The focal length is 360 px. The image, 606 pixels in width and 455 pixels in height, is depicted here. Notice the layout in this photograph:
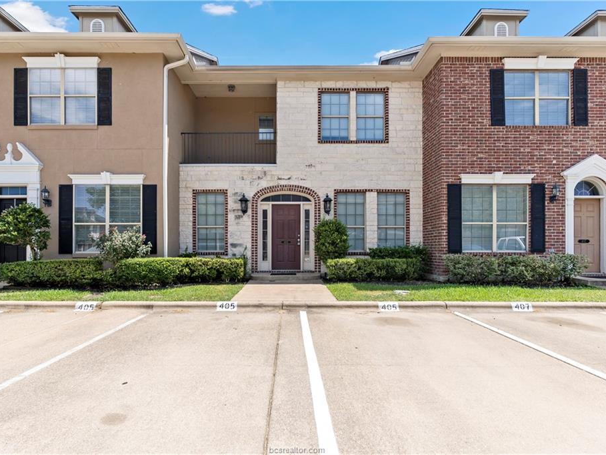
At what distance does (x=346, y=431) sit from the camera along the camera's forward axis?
2800mm

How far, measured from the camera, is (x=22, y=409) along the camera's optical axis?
309cm

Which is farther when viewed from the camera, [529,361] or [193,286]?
[193,286]

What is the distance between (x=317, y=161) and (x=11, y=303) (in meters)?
8.42

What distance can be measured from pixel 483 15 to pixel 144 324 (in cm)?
1303

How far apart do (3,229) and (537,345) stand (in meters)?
11.1

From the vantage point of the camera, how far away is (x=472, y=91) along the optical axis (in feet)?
32.9

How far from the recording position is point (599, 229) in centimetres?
1029

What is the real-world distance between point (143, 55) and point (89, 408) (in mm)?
9653

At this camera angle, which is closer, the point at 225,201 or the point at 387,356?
the point at 387,356

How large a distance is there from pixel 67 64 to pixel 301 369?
419 inches

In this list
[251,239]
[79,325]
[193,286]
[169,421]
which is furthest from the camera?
[251,239]

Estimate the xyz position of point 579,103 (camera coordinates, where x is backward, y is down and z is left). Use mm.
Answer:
(-10110, -3477, -7714)

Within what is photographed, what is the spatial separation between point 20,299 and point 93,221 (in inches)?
122

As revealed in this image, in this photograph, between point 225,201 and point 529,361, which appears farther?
point 225,201

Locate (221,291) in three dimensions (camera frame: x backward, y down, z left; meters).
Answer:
(-8.21, 1.49, 1.89)

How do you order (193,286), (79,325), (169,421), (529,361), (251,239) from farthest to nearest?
(251,239)
(193,286)
(79,325)
(529,361)
(169,421)

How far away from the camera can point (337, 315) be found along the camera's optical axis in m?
6.67

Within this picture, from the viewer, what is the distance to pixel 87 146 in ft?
32.3

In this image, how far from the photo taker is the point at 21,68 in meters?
9.80

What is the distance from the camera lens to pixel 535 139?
10.1 m

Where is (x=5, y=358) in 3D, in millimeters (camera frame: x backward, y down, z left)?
(-4303, 1611, 3656)

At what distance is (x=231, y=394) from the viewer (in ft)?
11.2
